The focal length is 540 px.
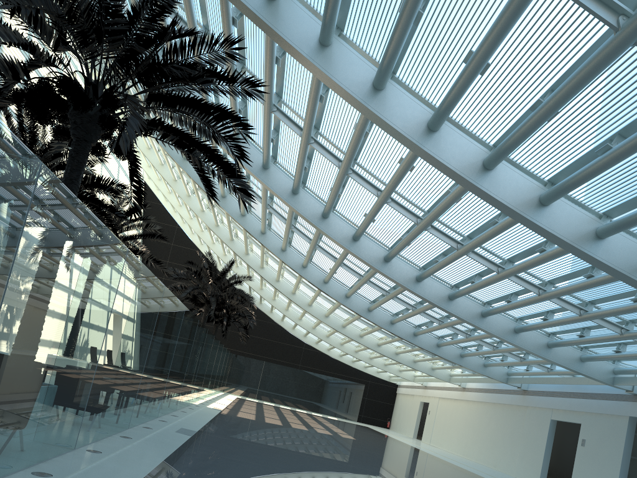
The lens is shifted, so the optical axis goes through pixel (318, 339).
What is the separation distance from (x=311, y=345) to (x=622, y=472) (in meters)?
25.2

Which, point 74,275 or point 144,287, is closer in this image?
point 74,275

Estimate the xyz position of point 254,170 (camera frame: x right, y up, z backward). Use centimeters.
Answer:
(-160, 421, -1350)

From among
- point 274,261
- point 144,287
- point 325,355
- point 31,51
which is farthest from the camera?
point 325,355

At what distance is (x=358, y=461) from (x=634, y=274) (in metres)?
7.71

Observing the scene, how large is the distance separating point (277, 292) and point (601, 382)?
19.1m

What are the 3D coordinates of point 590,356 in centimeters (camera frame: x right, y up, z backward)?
(685, -43, -1368)

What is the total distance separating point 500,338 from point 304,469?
6783mm

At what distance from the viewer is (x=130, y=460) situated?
713cm

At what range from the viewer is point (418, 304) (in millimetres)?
16943

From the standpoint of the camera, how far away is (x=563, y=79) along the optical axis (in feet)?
19.8

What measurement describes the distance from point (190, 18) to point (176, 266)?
28.9 metres

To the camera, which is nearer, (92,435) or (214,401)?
(92,435)

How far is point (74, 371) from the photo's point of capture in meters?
6.13

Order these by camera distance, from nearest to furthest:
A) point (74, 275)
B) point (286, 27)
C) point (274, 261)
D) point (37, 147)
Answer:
point (74, 275)
point (286, 27)
point (37, 147)
point (274, 261)

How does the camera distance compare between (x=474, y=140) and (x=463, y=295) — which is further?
(x=463, y=295)

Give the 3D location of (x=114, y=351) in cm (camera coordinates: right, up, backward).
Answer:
(-284, -16, -754)

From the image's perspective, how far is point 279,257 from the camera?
770 inches

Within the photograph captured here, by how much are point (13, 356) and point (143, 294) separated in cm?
397

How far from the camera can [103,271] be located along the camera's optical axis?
6.30 metres

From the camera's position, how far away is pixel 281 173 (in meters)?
13.6

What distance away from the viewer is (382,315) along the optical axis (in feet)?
65.0

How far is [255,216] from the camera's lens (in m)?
19.7
